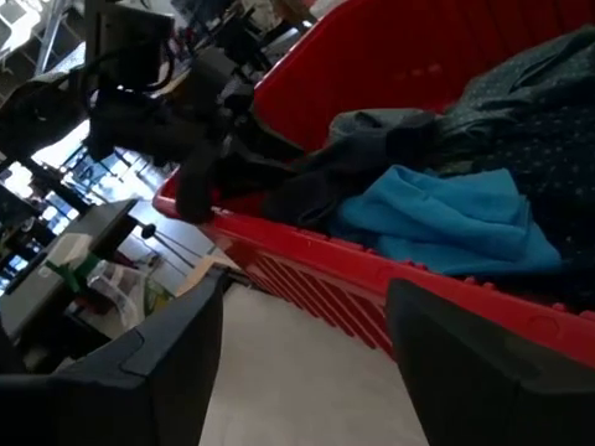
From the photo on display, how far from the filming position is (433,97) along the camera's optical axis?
619mm

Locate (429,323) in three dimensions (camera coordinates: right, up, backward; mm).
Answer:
(27, -21, -84)

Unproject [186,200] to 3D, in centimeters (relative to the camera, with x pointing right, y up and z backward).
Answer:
(-9.0, 1.9, -32.1)

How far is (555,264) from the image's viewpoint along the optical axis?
0.265m

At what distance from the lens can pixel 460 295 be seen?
0.508 ft

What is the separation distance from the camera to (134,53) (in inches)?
13.30

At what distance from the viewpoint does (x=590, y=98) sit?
365 millimetres

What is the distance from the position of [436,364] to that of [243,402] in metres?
0.488

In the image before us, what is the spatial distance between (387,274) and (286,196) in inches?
7.77

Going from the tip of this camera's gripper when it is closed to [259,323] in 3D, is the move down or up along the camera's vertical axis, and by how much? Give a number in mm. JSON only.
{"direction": "down", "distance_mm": 133}

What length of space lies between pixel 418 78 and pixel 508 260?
1.378 ft

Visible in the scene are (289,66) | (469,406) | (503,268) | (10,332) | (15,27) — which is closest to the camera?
(469,406)

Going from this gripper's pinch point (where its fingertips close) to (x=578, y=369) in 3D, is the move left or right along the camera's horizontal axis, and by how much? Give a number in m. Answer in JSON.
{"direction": "right", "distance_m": 0.040}

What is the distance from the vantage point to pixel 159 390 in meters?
0.059

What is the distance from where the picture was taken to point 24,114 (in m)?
0.338

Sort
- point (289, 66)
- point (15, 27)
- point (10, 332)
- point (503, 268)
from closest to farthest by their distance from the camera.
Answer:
1. point (503, 268)
2. point (289, 66)
3. point (10, 332)
4. point (15, 27)

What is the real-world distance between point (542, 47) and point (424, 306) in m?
0.477

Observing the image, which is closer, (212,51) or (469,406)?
(469,406)

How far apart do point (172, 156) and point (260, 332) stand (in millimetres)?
321

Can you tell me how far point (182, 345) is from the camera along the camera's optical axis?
0.226ft

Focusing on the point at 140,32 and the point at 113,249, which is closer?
the point at 140,32

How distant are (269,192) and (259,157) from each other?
0.052m

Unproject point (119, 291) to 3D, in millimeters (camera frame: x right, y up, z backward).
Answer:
(-247, -96, -540)

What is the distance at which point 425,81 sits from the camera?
0.610 meters

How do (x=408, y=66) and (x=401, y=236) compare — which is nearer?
(x=401, y=236)

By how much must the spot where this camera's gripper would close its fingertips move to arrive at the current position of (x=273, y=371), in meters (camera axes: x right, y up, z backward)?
(-0.034, -0.174, -0.413)

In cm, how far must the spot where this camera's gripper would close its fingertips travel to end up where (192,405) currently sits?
4.3
